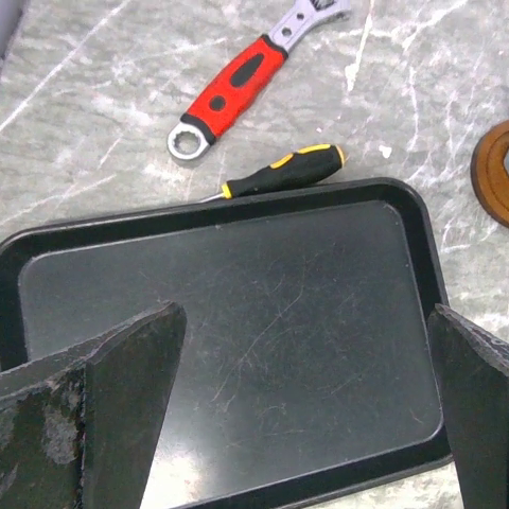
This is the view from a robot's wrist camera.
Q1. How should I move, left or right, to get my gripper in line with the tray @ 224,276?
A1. left

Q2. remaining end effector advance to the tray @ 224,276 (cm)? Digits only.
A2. 14.3

